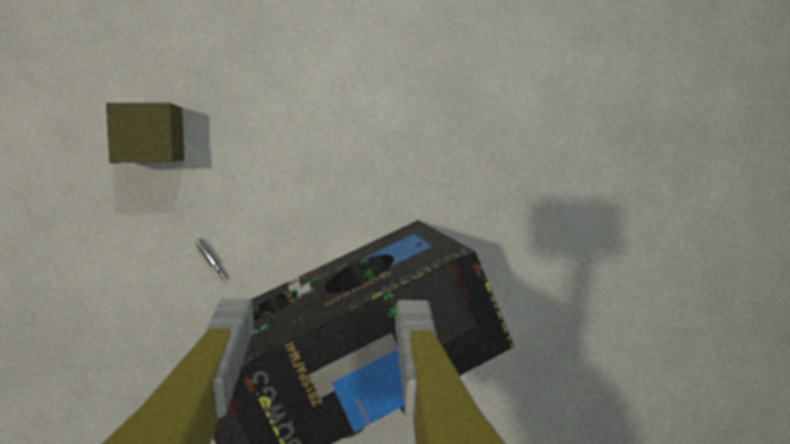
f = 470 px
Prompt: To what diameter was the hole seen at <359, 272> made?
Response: roughly 0.050m

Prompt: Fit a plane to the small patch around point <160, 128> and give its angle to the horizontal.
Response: roughly 0°

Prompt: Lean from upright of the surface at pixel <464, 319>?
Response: roughly 90°

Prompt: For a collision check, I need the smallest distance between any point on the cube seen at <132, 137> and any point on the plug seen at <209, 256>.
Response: roughly 0.058m

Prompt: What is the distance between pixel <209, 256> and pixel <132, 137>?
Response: roughly 0.100m

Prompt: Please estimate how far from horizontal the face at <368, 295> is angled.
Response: roughly 89°

